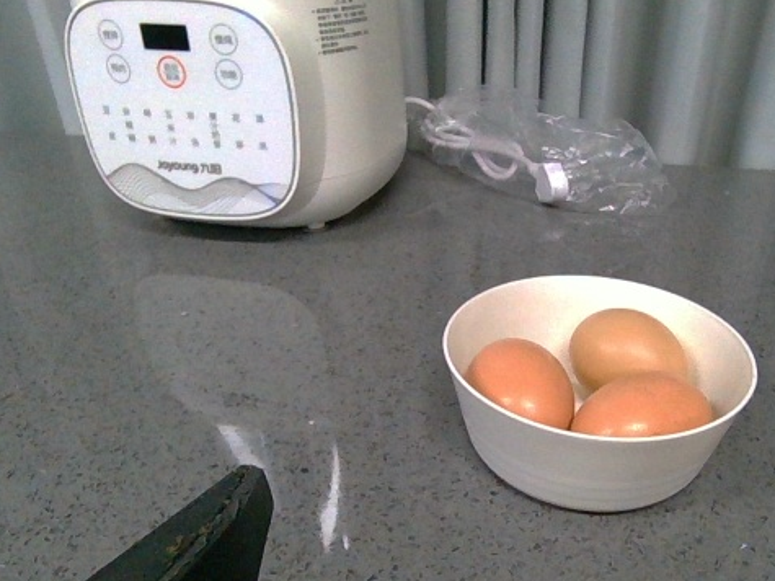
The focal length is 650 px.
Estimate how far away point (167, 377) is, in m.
0.31
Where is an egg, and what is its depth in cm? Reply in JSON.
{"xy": [513, 372], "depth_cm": 24.7}
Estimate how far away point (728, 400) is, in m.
0.24
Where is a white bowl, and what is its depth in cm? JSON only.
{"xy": [571, 470], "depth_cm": 21.6}
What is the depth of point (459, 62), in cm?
61.6
